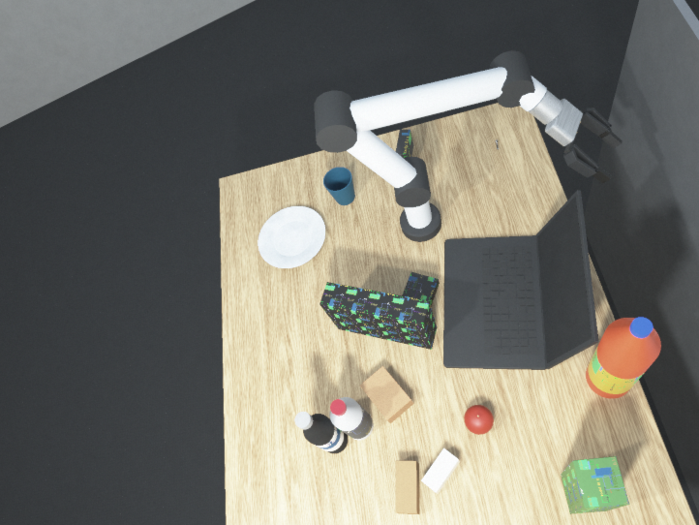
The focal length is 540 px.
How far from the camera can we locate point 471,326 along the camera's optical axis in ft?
4.063

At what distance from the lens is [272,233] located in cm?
149.3

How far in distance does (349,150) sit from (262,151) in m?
1.808

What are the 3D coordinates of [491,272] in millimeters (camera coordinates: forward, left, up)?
(1284, -333, -24)

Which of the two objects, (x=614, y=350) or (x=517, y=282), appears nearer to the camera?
(x=614, y=350)

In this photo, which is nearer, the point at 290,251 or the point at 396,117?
the point at 396,117

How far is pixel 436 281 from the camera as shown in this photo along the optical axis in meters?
1.292

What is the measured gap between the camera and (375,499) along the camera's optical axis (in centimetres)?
113.6

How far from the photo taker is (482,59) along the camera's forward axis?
271.4cm

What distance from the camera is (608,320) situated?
1.185 metres

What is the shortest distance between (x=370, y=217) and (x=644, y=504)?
0.867 metres

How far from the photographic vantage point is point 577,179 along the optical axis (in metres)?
2.295

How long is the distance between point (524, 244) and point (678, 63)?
1.648 ft

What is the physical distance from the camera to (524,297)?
1.239 m

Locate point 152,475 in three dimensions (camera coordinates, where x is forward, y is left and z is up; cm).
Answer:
(216.6, 78.7, -84.7)
